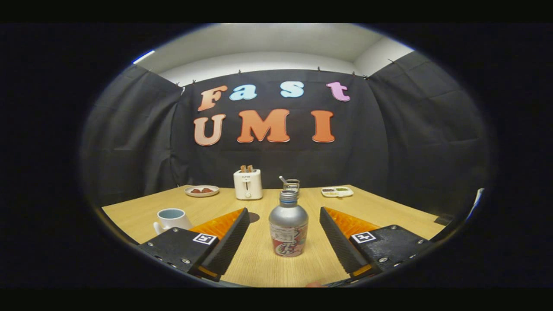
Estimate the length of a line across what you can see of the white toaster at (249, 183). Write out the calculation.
Physical size ≈ 13.0 cm
Edge pixels: (234, 185), (261, 183)
Size in pixels = √((261 − 234)² + (185 − 183)²) = 27 px
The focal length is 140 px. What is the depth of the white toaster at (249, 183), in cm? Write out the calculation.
Distance from the camera = focal length × physical size ÷ size in pixels = 140 × 13.0 ÷ 27 = 67.4 cm
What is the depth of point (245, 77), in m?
0.908
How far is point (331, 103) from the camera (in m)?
0.876
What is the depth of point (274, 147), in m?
0.904
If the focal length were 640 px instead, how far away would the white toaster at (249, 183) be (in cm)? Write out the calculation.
Distance from the camera = focal length × physical size ÷ size in pixels = 640 × 13.0 ÷ 27 = 308.1 cm
